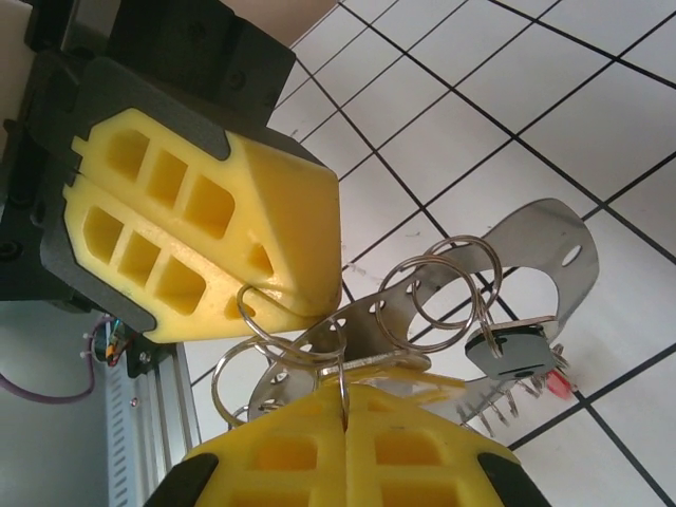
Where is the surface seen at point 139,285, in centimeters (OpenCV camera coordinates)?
(-4.5, 0.6, 9.3)

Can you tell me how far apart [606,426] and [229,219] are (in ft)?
0.865

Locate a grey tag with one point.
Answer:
(517,354)

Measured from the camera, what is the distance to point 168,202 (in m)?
0.090

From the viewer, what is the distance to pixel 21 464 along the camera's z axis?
1.572 feet

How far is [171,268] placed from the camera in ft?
0.300

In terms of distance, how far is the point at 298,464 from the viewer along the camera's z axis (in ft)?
0.232

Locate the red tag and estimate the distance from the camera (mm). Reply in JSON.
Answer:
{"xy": [555, 386], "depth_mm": 267}

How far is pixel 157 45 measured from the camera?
0.115 m

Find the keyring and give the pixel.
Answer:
(496,277)

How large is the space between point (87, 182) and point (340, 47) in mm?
545

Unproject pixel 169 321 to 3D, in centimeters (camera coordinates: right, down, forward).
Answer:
(-3.7, 1.4, 9.2)

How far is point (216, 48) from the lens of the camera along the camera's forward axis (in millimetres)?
125

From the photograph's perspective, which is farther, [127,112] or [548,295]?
[548,295]

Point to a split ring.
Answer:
(344, 382)

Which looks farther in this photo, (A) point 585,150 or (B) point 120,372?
(B) point 120,372

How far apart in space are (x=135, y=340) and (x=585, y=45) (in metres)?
0.562

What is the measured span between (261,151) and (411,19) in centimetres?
51.8

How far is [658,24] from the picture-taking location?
339 millimetres

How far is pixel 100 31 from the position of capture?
0.108 m

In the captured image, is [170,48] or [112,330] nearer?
[170,48]
